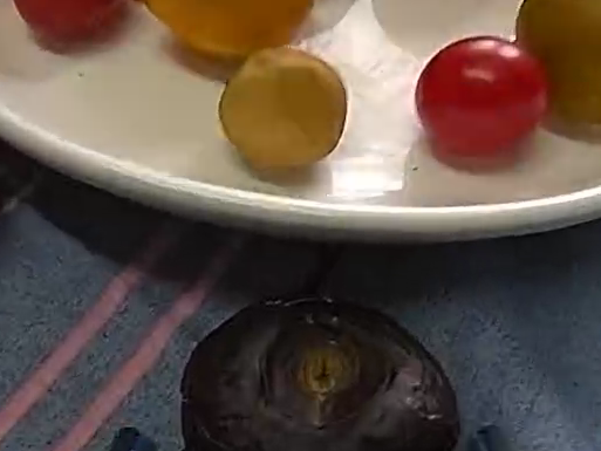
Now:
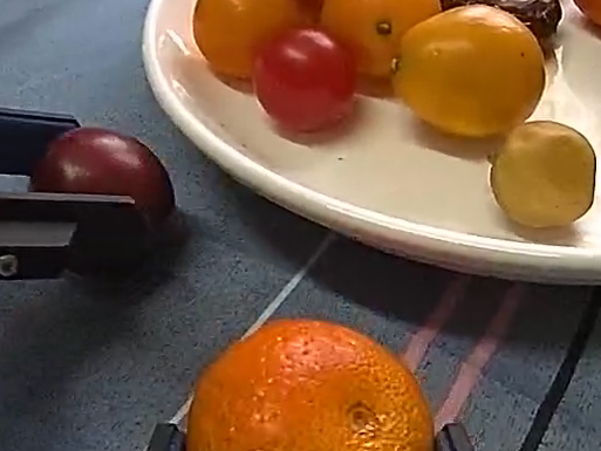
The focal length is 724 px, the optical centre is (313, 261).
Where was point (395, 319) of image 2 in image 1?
[98, 255]
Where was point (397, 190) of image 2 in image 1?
[133, 113]
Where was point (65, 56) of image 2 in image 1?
out of view
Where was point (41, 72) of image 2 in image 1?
out of view
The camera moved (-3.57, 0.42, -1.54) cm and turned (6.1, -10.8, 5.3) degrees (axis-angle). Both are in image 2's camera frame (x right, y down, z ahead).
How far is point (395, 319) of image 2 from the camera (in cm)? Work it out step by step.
In image 1: (98, 255)
Lens distortion: small
Corrected for the turn = (98, 255) rotated by (-6.1, 10.8, -5.3) degrees = (243, 344)
Parallax in x = 243 − 395 = -152 px
Pixels from centre = 243 − 313 = -70 px
Depth = (focal length × move right − pixels from centre × move ahead) ÷ parallax = (724 × (-3.57) − (-70) × (-1.54)) ÷ (-152) = (-2584.68 − 107.8) ÷ (-152) = -2692.48 ÷ (-152) = 17.7 cm
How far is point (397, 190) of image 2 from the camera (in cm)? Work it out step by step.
In image 1: (133, 113)
Lens distortion: too large to triangulate
Depth ≈ 19.2 cm
